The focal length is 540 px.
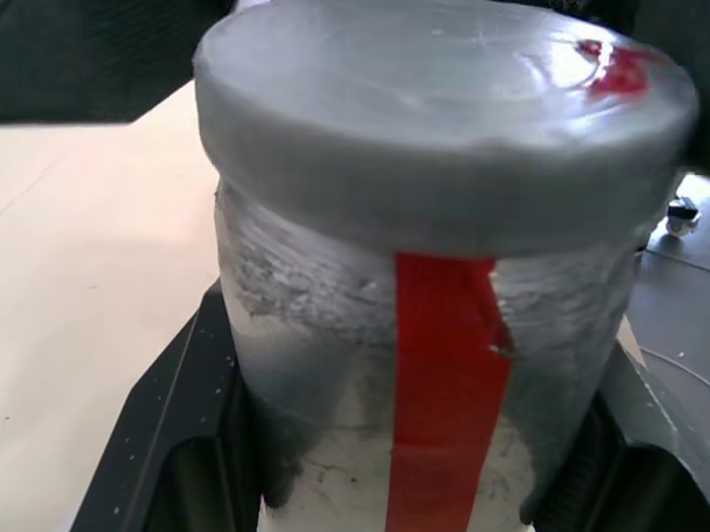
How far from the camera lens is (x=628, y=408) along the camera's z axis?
0.06m

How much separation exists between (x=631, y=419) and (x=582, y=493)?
0.035 ft

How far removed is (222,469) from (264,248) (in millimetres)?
26

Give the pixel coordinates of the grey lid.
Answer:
(441,104)

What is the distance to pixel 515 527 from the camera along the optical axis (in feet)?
0.23

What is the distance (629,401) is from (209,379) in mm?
49

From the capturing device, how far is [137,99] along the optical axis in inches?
2.71

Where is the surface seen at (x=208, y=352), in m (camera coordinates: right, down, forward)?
(-0.018, 0.011, 0.067)

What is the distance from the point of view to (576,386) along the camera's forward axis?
58 millimetres

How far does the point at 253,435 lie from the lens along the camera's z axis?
2.69 inches

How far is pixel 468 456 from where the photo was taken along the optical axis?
5.9cm

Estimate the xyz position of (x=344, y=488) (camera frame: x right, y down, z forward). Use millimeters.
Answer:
(-1, 26, 63)

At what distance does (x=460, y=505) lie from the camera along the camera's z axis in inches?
2.47

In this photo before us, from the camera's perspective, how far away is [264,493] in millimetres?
74
